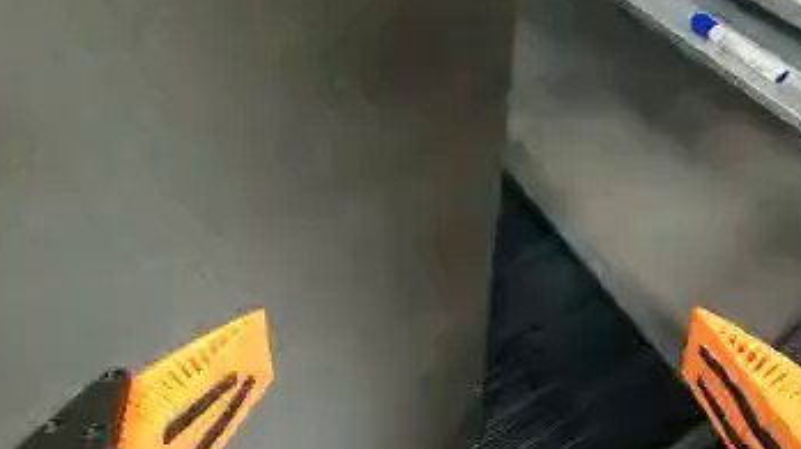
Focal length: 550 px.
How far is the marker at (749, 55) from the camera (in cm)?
60.4
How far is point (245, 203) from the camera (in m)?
0.249
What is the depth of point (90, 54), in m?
0.167
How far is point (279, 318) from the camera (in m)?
0.316
